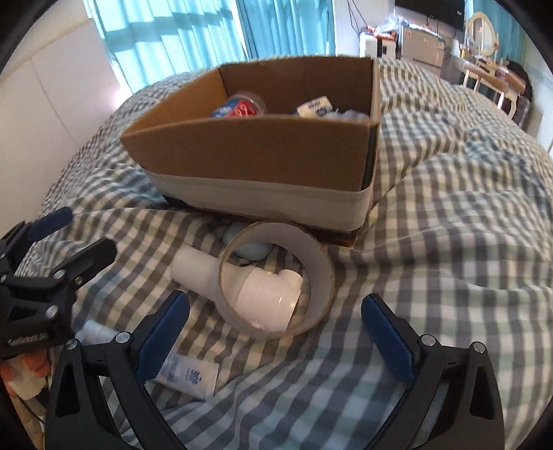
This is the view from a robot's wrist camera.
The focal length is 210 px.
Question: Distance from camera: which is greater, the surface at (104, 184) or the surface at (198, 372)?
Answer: The surface at (104, 184)

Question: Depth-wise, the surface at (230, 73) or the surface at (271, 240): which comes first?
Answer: The surface at (271, 240)

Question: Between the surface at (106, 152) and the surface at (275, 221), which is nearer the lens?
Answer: The surface at (275, 221)

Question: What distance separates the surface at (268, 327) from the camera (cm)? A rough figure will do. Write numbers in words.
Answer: Thirteen centimetres

